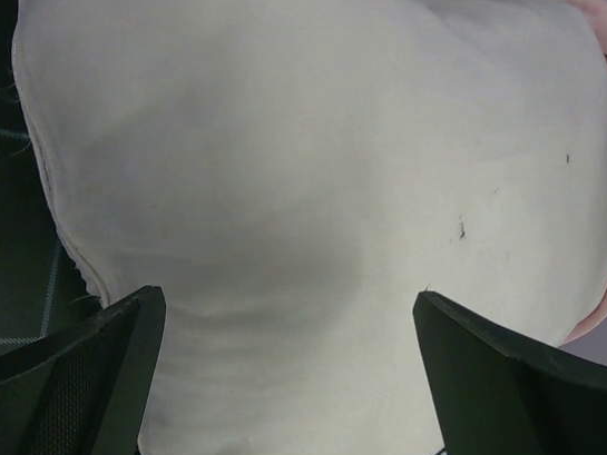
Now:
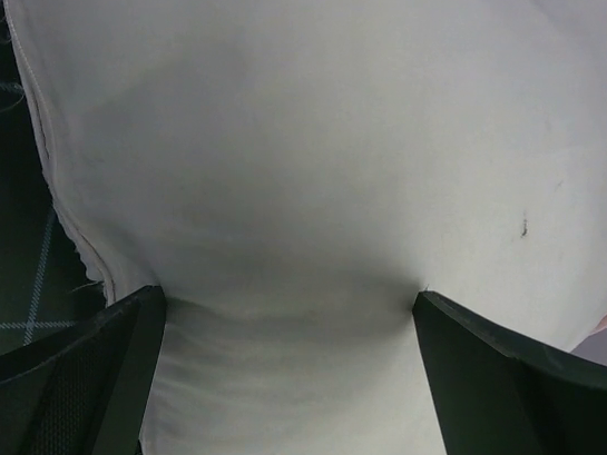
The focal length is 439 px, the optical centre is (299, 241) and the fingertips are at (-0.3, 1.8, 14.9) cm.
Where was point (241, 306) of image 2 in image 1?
[208, 306]
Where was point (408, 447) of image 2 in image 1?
[374, 435]
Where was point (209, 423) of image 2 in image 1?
[190, 411]
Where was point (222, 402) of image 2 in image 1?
[199, 391]
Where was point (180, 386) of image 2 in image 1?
[166, 379]
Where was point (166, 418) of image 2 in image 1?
[156, 410]
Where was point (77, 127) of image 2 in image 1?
[71, 165]
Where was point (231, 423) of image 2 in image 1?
[208, 409]
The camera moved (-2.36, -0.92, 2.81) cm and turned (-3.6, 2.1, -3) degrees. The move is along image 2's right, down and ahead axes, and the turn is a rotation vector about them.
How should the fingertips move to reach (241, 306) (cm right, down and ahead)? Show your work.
In image 1: (208, 306)
Lens distortion: small
Without the rotation = (208, 306) rotated by (3.6, -2.1, 3) degrees = (189, 273)
Disparity in x = 189 - 241 = -52 px
Pixels from centre = 189 - 299 = -110 px
Depth = (focal length × move right - pixels from centre × move ahead) / disparity = (439 × (-2.36) - (-110) × 2.81) / (-52) = (-1036.04 - (-309.1)) / (-52) = -726.94 / (-52) = 14.0 cm
Right of the camera = (x - centre x) × depth / focal length = (241 - 299) × 14.0 / 439 = -1.8 cm
Down from the camera = (y - centre y) × depth / focal length = (306 - 241) × 14.0 / 439 = 2.1 cm
From the fingertips = (right, down, depth) - fingertips = (-1.8, 2.1, 14.0) - (-0.3, 1.8, 14.9) = (-1.5, 0.3, -0.9) cm
If I closed now, would that point be between the fingertips? yes
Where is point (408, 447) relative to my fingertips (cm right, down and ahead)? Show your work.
In image 1: (374, 435)
Lens distortion: small
Without the rotation = (374, 435) rotated by (3.6, -2.1, 3) degrees = (347, 405)
Disparity in x = 347 - 408 = -61 px
Pixels from centre = 347 - 299 = 48 px
Depth = (focal length × move right - pixels from centre × move ahead) / disparity = (439 × (-2.36) - 48 × 2.81) / (-61) = (-1036.04 - 134.88) / (-61) = -1170.92 / (-61) = 19.2 cm
Right of the camera = (x - centre x) × depth / focal length = (408 - 299) × 19.2 / 439 = 4.8 cm
Down from the camera = (y - centre y) × depth / focal length = (447 - 241) × 19.2 / 439 = 9.0 cm
From the fingertips = (right, down, depth) - fingertips = (4.8, 9.0, 19.2) - (-0.3, 1.8, 14.9) = (5.1, 7.2, 4.3) cm
If I closed now, would that point be between the fingertips? no
